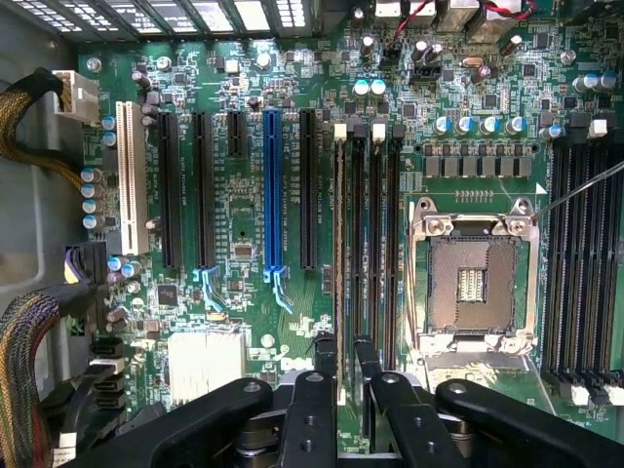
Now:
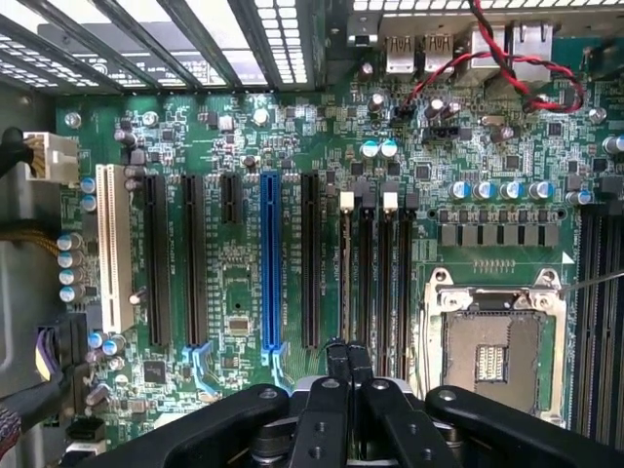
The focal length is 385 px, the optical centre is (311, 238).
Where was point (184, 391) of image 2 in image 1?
[194, 313]
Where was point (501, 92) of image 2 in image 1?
[478, 33]
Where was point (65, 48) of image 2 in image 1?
out of view
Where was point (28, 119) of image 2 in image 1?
[54, 62]
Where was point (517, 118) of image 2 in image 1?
[495, 60]
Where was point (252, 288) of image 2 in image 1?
[255, 217]
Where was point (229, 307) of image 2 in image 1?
[235, 235]
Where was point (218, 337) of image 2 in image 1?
[225, 263]
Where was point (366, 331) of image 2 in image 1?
[358, 256]
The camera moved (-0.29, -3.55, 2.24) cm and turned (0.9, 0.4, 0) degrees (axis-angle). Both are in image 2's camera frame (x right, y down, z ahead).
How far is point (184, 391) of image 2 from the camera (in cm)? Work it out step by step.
In image 1: (194, 313)
Lens distortion: small
Corrected for the turn = (194, 313) rotated by (-0.9, -0.4, 0) degrees = (191, 319)
Parallax in y = 319 - 391 = -72 px
Pixels from centre = 319 - 238 = 81 px
Depth = (focal length * move down - pixels from centre * move ahead) / parallax = (385 * (-3.55) - 81 * 2.24) / (-72) = (-1366.75 - 181.44) / (-72) = -1548.19 / (-72) = 21.5 cm
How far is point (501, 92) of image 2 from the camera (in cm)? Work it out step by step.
In image 1: (478, 33)
Lens distortion: small
Corrected for the turn = (478, 33) rotated by (-0.9, -0.4, 0) degrees = (473, 41)
Parallax in y = 41 - 92 = -51 px
Pixels from centre = 41 - 238 = -197 px
Depth = (focal length * move down - pixels from centre * move ahead) / parallax = (385 * (-3.55) - (-197) * 2.24) / (-51) = (-1366.75 - (-441.28)) / (-51) = -925.47 / (-51) = 18.1 cm
